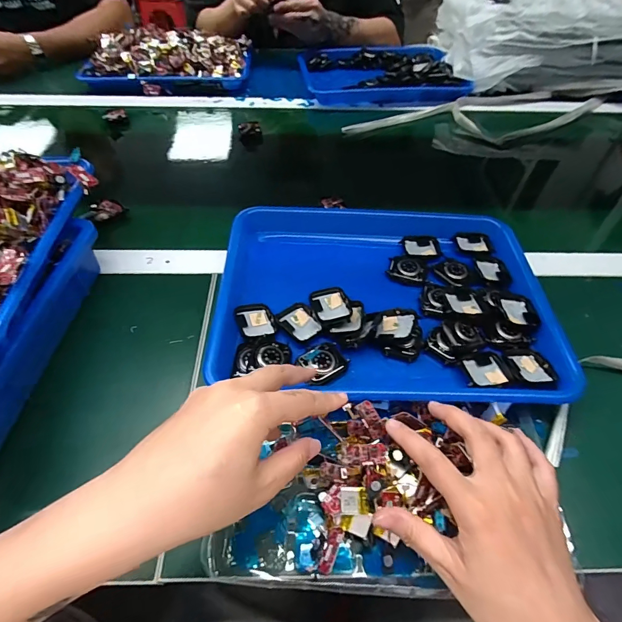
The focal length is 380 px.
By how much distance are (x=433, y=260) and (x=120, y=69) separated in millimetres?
709

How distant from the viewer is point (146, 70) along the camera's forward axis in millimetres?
729

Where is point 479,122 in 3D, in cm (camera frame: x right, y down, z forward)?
(31.9, -35.7, 72.8)

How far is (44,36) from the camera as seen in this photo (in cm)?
87.0

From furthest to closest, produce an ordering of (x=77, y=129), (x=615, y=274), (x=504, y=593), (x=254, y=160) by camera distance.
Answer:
1. (x=77, y=129)
2. (x=254, y=160)
3. (x=615, y=274)
4. (x=504, y=593)

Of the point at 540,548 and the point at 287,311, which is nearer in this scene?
the point at 540,548

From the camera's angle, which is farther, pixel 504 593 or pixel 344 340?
pixel 344 340

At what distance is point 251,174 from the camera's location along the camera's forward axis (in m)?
1.02

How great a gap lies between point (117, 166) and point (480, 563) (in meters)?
1.46

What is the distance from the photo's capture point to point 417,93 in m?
0.70

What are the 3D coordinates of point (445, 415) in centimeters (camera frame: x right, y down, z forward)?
(10.4, 8.1, 29.6)

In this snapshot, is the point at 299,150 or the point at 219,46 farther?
the point at 299,150

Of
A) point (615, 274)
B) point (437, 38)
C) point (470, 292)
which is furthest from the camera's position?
point (437, 38)

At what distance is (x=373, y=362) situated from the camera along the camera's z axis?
1.191 feet

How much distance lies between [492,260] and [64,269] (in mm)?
458

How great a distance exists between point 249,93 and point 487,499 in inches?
32.27

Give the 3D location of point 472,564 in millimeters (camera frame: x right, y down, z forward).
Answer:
(99, 155, 235)

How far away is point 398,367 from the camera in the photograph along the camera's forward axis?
36.4 cm

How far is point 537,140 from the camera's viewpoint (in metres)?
0.76

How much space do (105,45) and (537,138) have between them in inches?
34.66

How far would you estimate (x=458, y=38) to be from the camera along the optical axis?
29.88 inches

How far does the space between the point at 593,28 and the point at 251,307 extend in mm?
780

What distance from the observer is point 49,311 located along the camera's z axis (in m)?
0.36
